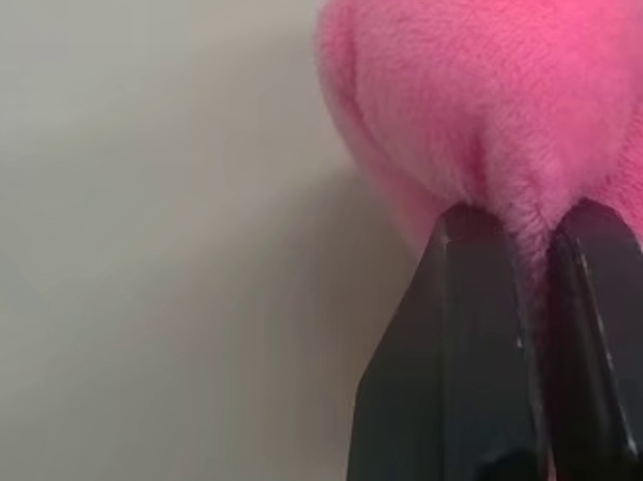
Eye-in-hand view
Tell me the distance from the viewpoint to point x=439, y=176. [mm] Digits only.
87
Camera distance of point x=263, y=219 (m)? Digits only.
0.141
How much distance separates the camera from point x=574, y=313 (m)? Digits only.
0.068
